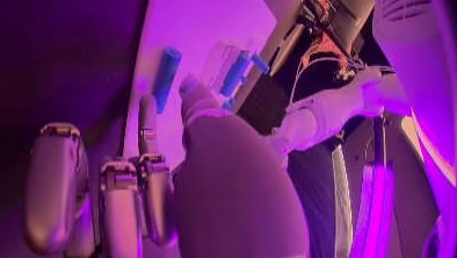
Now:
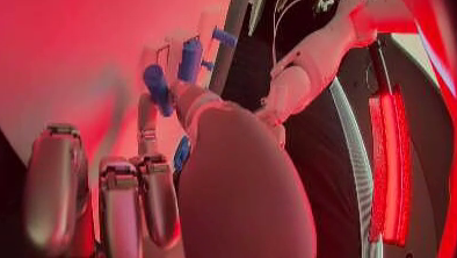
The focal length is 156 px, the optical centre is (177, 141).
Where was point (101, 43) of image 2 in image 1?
[204, 18]
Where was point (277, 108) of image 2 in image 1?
[286, 138]
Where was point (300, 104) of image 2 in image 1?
[305, 142]
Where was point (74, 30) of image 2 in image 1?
[200, 0]
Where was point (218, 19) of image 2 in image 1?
[257, 46]
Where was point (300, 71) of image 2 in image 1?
[311, 116]
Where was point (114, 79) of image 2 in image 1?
[198, 47]
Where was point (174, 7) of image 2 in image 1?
[240, 22]
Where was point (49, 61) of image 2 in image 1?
[183, 6]
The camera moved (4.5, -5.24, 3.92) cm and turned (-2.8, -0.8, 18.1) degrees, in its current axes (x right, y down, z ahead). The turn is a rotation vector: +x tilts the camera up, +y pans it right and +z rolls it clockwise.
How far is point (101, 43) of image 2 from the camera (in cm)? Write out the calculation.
Same point in image 1: (204, 18)
Lens distortion: too large to triangulate
Depth by eye ≈ 8.5 cm
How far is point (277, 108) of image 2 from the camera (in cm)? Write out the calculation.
Same point in image 1: (286, 138)
Lens distortion: too large to triangulate
Depth by eye ≈ 29.2 cm
